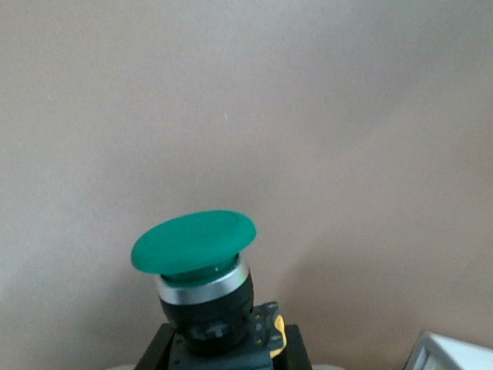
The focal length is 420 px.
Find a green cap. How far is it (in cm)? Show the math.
Location: (197, 240)
Edges: (137, 268), (250, 222)
Apparent span = sqrt((250 - 137)**2 + (268 - 222)**2) = 122 px
Physical span ~ 3.8 cm
Distance from the camera = focal length * physical span / apparent span = 420 * 3.8 / 122 = 13.1 cm
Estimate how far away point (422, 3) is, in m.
0.30
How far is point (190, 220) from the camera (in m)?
0.14
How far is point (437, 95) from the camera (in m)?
0.32
